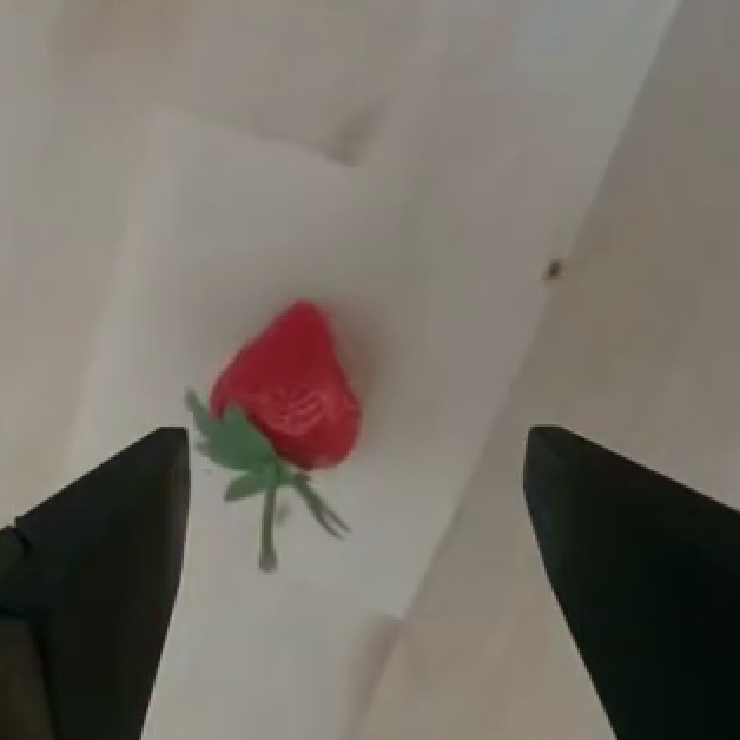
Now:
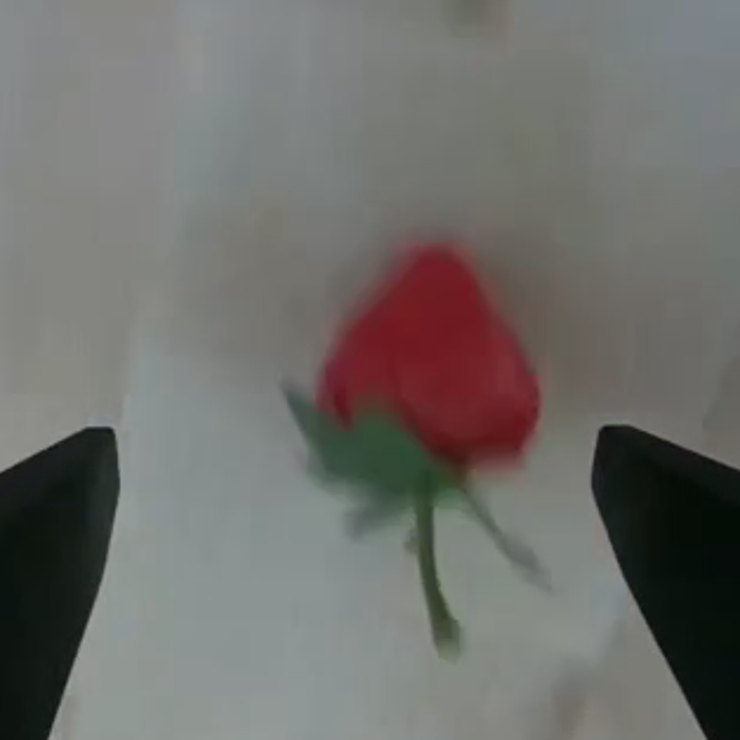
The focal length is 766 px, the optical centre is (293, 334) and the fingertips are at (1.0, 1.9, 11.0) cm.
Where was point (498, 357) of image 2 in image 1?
[331, 392]
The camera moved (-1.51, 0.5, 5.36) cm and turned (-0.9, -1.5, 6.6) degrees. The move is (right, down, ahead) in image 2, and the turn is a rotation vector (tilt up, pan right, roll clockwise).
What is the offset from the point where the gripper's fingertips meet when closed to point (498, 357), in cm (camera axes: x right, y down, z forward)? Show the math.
In image 1: (331, 392)
Lens distortion: small
Without the rotation = (331, 392) rotated by (0.9, 1.5, -6.6) degrees = (357, 374)
Disparity in x = 357 − 498 = -141 px
Pixels from centre = 357 − 293 = 64 px
Depth = (focal length × move right − pixels from centre × move ahead) ÷ disparity = (766 × (-1.51) − 64 × 5.36) ÷ (-141) = (-1156.66 − 343.04) ÷ (-141) = -1499.7 ÷ (-141) = 10.6 cm
Right of the camera = (x − centre x) × depth ÷ focal length = (498 − 293) × 10.6 ÷ 766 = 2.8 cm
Down from the camera = (y − centre y) × depth ÷ focal length = (357 − 334) × 10.6 ÷ 766 = 0.3 cm
Offset = (right, down, depth) − fingertips = (2.8, 0.3, 10.6) − (1.0, 1.9, 11.0) = (1.8, -1.6, -0.4) cm
If I closed now, would that point be between the fingertips? maybe
